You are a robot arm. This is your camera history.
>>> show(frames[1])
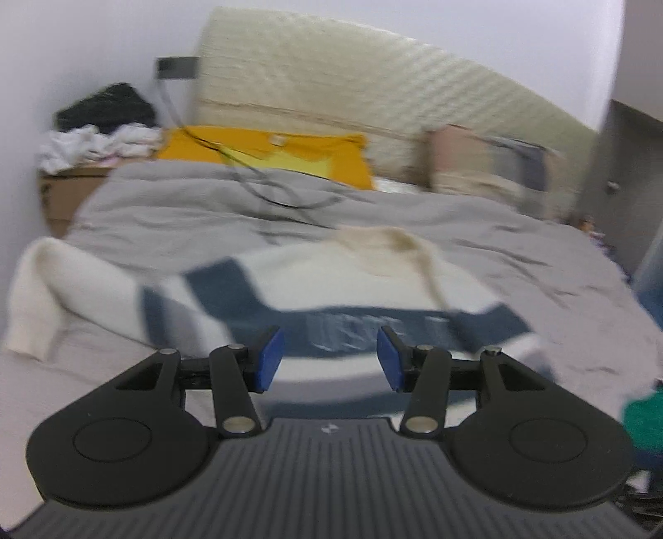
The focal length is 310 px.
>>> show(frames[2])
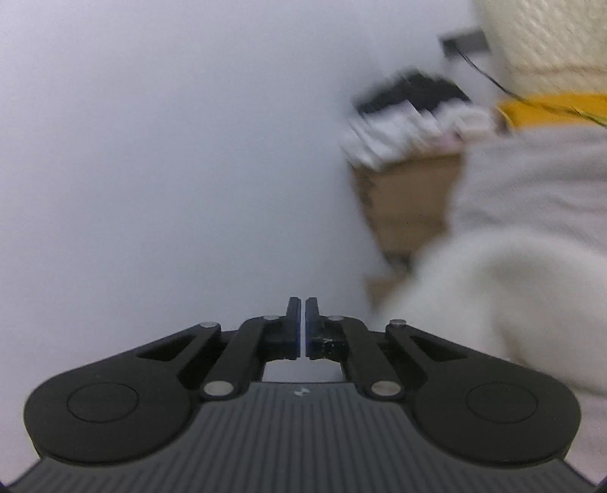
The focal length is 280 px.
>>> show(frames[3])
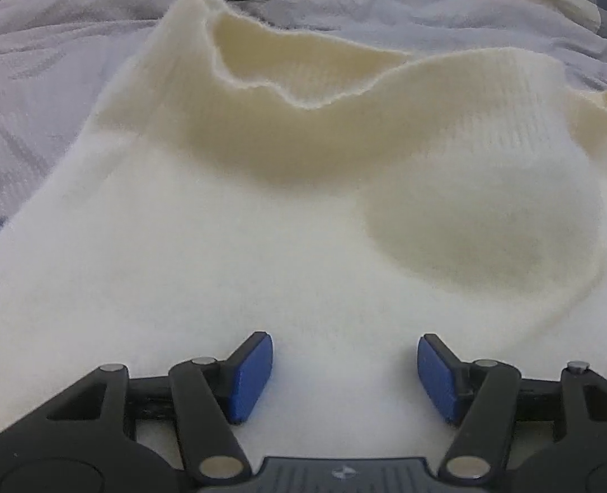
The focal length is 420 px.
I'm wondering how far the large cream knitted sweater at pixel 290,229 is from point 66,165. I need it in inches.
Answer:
4.9 inches.
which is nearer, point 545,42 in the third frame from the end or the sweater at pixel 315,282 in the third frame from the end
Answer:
The sweater at pixel 315,282 in the third frame from the end.
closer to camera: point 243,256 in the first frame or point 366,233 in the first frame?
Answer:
Point 243,256 in the first frame.
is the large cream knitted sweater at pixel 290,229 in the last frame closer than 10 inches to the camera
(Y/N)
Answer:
Y.
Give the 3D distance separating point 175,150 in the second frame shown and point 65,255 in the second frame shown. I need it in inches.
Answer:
11.1 inches.
